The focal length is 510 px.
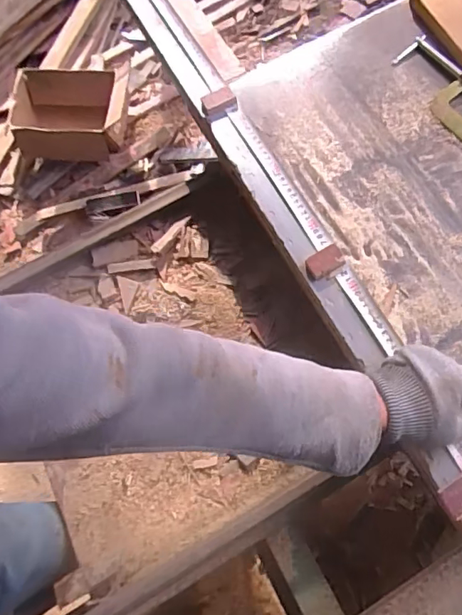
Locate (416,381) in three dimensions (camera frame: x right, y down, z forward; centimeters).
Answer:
(19.4, 7.7, 50.6)

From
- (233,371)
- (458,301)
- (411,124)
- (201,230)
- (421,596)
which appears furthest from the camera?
(201,230)

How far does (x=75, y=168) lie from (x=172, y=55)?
89.9 centimetres

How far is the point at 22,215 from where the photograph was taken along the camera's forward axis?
164.4cm

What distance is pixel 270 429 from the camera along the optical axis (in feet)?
1.340

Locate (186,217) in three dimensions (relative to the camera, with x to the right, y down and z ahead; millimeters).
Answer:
(-63, -140, 804)

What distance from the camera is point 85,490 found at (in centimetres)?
72.9

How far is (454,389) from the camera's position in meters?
0.493

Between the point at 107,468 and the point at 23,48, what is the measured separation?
5.032 feet

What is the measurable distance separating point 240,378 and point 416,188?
461 millimetres

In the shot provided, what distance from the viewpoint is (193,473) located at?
0.691 meters

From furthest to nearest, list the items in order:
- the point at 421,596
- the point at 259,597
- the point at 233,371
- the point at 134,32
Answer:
the point at 134,32 > the point at 259,597 > the point at 421,596 > the point at 233,371

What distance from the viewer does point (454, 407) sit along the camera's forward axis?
48.9cm

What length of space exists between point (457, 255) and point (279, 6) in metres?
1.479

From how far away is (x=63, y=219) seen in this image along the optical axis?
160.3 centimetres

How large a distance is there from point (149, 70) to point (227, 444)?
5.062 feet

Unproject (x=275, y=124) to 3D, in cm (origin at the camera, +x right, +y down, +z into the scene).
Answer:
(7.3, -28.5, 77.5)

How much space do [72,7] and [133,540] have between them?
165.3 cm

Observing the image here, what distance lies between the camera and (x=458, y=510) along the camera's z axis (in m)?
0.490

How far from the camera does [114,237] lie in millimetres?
822

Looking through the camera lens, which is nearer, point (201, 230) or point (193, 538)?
point (193, 538)

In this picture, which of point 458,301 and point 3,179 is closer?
point 458,301
